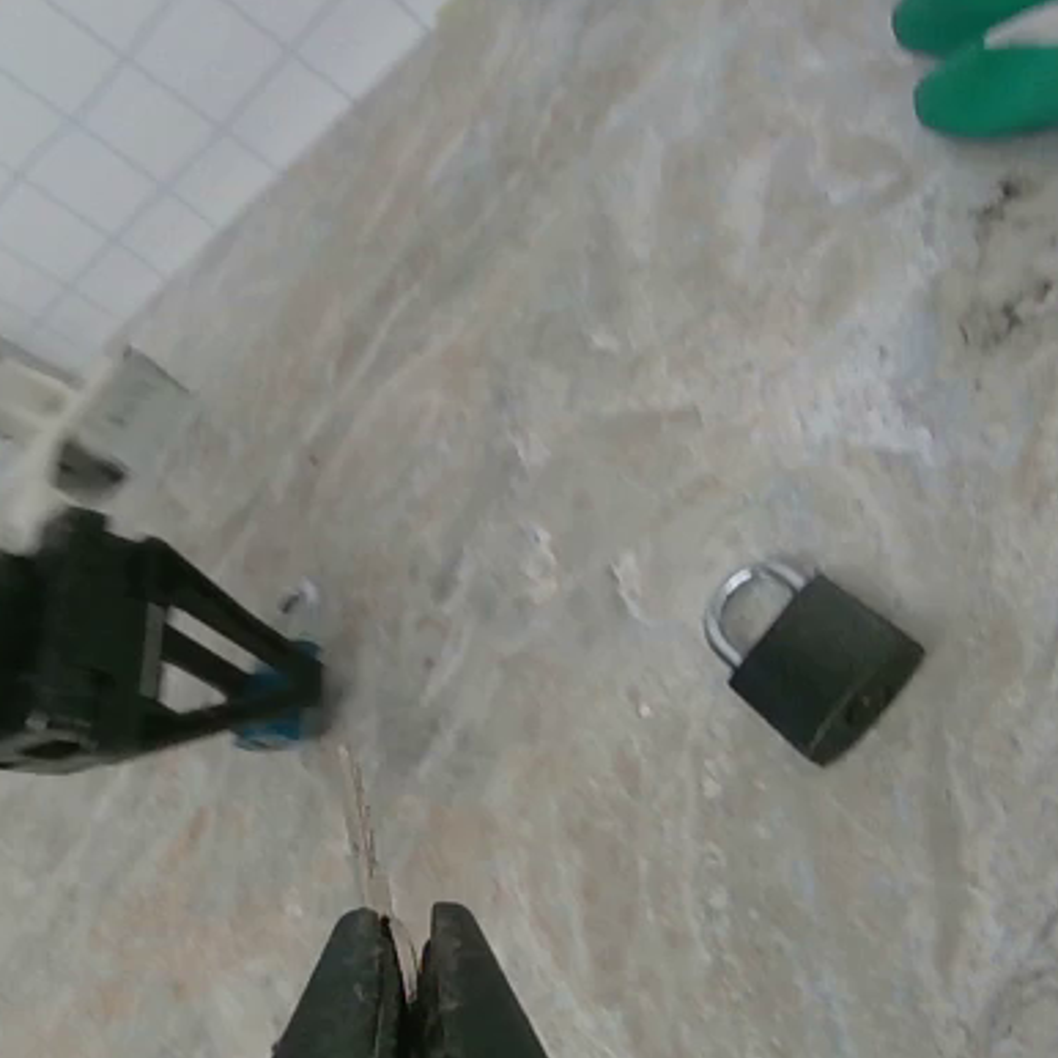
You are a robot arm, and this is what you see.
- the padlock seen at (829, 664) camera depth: 9in.
